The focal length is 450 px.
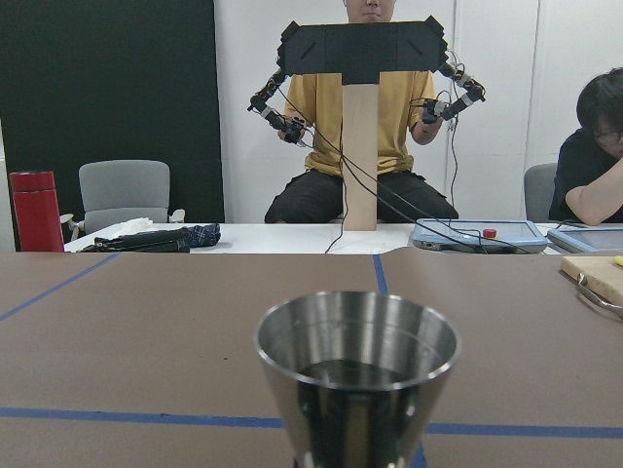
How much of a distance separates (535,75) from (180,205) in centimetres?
196.6

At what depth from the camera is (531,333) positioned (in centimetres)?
41.6

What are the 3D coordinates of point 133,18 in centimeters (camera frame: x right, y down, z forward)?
(-87.7, -107.4, 222.3)

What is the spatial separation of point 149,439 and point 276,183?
228.5 cm

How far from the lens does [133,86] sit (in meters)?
2.300

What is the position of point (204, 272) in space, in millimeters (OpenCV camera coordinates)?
(-144, 48, 608)

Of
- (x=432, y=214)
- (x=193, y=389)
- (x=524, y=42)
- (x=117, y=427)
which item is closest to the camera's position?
(x=117, y=427)

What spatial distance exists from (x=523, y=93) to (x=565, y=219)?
3.895 ft

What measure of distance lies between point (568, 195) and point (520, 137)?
113.9 centimetres

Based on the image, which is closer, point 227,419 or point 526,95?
point 227,419

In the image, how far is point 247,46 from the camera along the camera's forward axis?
236.3cm

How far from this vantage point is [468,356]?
1.243 ft

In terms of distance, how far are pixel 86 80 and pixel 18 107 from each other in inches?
15.64

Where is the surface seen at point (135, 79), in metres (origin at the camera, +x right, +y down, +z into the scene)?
(-0.893, -0.795, 2.293)

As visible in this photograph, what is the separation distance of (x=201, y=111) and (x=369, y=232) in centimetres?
144.9

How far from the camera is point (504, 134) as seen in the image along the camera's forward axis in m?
2.396

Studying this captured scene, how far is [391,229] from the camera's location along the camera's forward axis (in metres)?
1.284

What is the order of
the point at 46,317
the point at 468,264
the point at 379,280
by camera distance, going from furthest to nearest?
the point at 468,264 → the point at 379,280 → the point at 46,317

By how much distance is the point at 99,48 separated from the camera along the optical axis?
89.02 inches

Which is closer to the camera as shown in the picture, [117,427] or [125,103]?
[117,427]

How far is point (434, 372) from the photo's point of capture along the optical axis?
0.625 ft

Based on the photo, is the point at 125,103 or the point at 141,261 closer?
the point at 141,261

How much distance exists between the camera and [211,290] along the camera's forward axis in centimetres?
54.5
